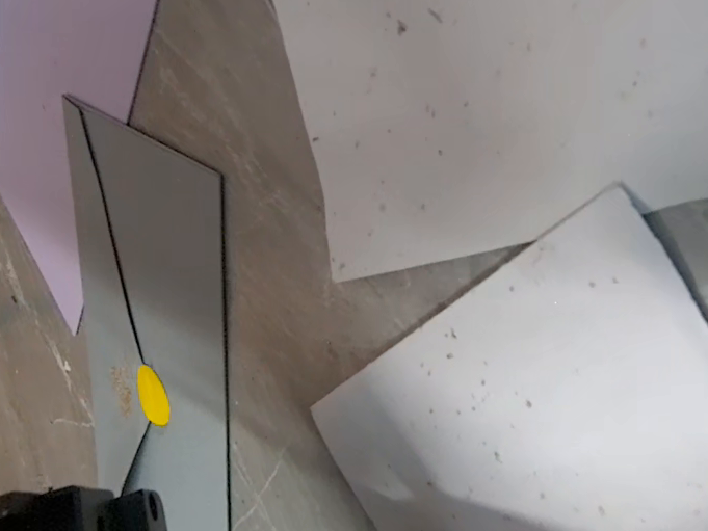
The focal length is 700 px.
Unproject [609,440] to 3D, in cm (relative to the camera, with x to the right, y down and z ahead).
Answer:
(5.5, 3.5, 14.4)

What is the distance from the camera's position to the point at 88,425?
40.0cm

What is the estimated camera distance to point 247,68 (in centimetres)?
21.6

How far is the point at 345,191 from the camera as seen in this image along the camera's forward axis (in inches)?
7.58

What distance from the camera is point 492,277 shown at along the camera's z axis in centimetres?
16.0

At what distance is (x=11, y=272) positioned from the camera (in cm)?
43.8

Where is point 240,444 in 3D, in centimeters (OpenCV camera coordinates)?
(-3.9, 6.1, 27.5)

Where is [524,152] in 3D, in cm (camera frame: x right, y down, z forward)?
(3.7, -2.3, 14.4)

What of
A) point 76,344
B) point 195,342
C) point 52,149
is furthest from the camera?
point 76,344

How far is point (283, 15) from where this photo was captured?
19.6 centimetres

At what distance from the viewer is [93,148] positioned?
0.306m

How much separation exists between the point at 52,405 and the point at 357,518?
270 millimetres

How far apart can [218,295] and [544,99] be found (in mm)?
152

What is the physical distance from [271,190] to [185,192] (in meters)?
0.050

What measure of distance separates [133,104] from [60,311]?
0.484 feet

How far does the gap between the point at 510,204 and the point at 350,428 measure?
3.79 inches

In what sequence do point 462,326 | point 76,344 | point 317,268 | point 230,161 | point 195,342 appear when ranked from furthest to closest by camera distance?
point 76,344 → point 195,342 → point 230,161 → point 317,268 → point 462,326

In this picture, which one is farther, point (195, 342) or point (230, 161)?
point (195, 342)

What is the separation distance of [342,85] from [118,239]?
0.156m

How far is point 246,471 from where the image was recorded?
276 mm

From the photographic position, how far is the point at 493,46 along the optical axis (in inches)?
5.66

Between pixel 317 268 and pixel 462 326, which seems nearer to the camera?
pixel 462 326

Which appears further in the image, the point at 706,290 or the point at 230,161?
the point at 230,161
